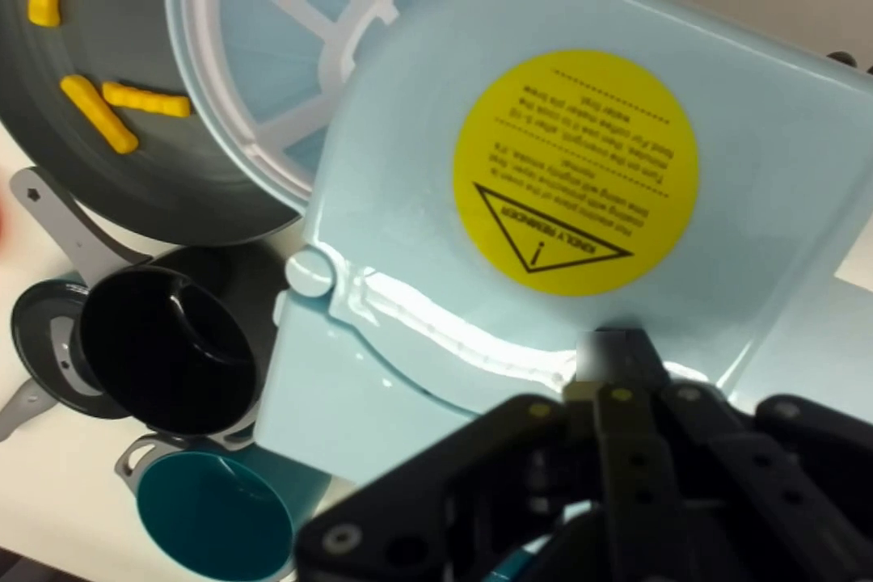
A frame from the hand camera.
Before the grasp: does the yellow label at (576, 173) fit within a 2 inches grip aperture? Yes or no?
no
Need depth of the yellow label at (576, 173) from the camera.
6.2 inches from the camera.
